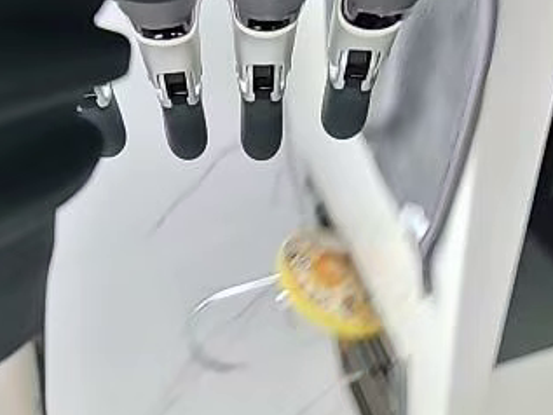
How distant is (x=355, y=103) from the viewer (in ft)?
0.551

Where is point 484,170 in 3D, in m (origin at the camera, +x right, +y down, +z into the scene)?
(0.123, -0.022, 0.339)

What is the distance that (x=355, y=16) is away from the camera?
0.439 feet

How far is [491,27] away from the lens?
0.287 metres

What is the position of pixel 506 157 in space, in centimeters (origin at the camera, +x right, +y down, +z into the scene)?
(12.5, -2.7, 31.2)

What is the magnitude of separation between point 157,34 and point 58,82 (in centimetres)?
10.8

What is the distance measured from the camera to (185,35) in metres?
0.159

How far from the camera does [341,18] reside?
139 mm

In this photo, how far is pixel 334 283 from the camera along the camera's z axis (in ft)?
2.164

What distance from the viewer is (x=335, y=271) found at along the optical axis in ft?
2.198

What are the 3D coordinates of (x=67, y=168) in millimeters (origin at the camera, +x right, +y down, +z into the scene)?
(-24, -4, 61)

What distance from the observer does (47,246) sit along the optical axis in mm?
63

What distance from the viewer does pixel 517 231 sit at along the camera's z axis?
36.2cm
